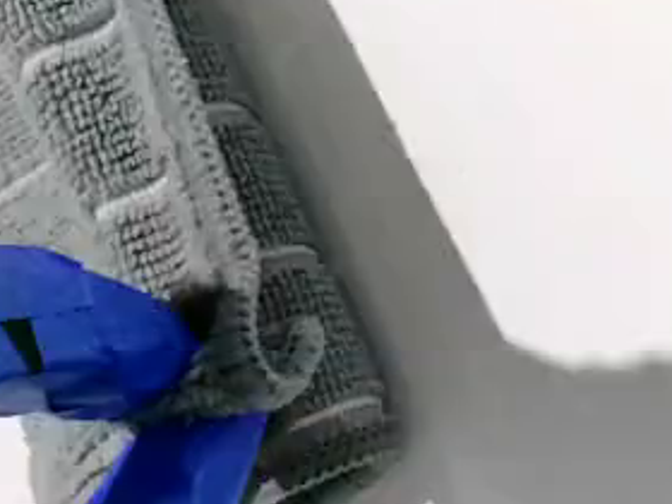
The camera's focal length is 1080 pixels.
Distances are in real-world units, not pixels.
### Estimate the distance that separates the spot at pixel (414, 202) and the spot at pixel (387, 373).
It's about 2.8 centimeters.

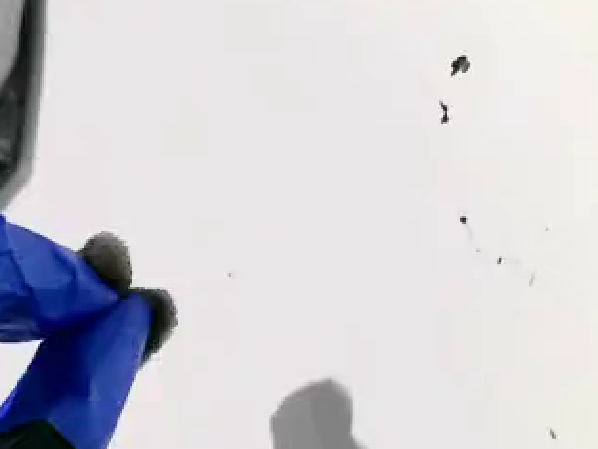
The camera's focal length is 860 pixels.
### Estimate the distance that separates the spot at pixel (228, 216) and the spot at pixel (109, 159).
It's about 7.6 centimeters.

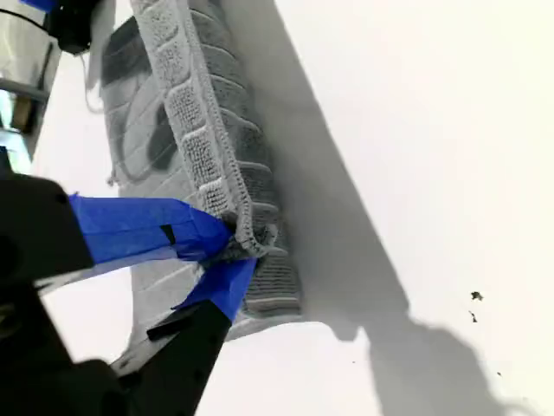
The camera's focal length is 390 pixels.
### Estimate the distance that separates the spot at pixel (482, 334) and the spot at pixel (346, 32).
It's about 15.9 centimeters.

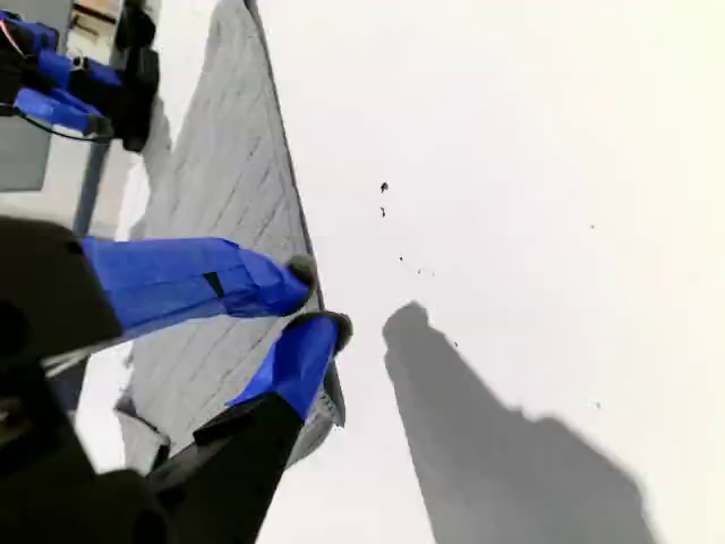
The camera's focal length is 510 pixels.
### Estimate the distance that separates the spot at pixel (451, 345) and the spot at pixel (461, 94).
It's about 6.8 centimeters.

